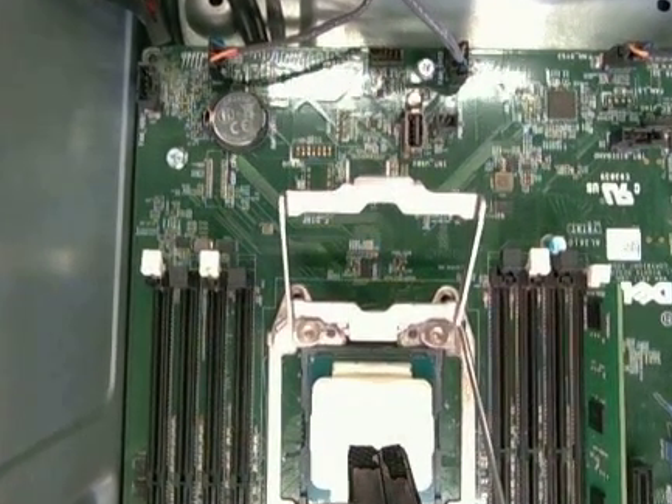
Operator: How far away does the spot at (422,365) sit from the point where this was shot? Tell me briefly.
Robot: The camera is 8.8 inches from the spot at (422,365).
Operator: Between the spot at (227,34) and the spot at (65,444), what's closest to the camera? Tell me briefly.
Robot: Pretty sure it's the spot at (65,444).
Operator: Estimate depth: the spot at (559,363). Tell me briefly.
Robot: Roughly 8.8 inches.
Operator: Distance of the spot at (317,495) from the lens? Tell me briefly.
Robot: It's roughly 8.7 inches from the lens.
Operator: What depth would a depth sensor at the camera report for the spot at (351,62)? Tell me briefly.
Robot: Approximately 9.2 inches.
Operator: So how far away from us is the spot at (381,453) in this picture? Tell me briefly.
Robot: The camera is 5.8 inches from the spot at (381,453).
